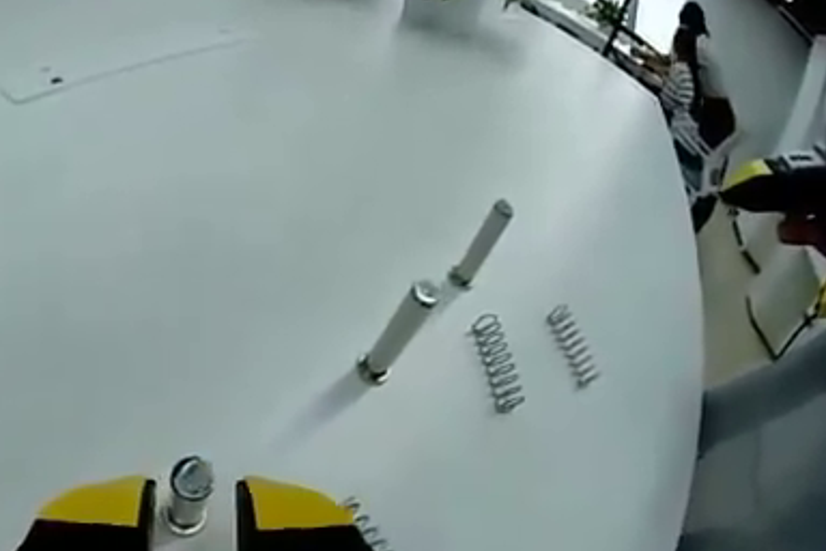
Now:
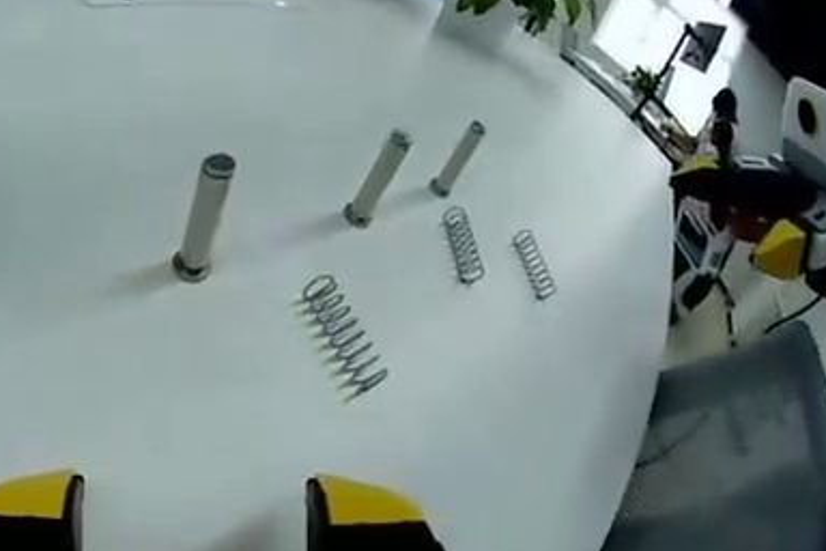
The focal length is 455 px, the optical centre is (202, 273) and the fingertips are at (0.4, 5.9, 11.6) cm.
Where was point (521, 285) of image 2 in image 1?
[562, 371]
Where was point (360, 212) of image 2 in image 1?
[377, 366]
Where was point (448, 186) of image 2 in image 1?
[470, 275]
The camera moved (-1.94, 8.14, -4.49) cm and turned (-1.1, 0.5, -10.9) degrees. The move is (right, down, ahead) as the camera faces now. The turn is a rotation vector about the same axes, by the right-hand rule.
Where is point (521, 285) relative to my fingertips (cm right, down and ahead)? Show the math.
In image 1: (562, 371)
Lens distortion: too large to triangulate
Depth ≈ 24.1 cm
Right of the camera ≈ 20.6 cm
Down from the camera ≈ 0.8 cm
From the fingertips = (right, down, depth) - fingertips = (20.6, 0.8, 24.1) - (0.4, 5.9, 11.6) = (20.2, -5.1, 12.5) cm
Between the fingers? no
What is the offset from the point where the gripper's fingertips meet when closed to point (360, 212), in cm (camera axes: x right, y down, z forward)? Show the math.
In image 1: (377, 366)
Lens distortion: small
With the camera's turn undone = (377, 366) rotated by (1.1, -0.5, 10.9) degrees = (352, 387)
Disparity in y = 387 - 212 = 175 px
Pixels from centre = 387 - 273 = 114 px
Depth = (focal length * move down - pixels from centre * move ahead) / disparity = (455 * 8.14 - 114 * (-4.49)) / 175 = (3703.7 - (-511.86)) / 175 = 4215.56 / 175 = 24.1 cm
Right of the camera ≈ 8.8 cm
Down from the camera ≈ -3.4 cm
From the fingertips = (right, down, depth) - fingertips = (8.8, -3.4, 24.1) - (0.4, 5.9, 11.6) = (8.4, -9.3, 12.5) cm
Between the fingers? no
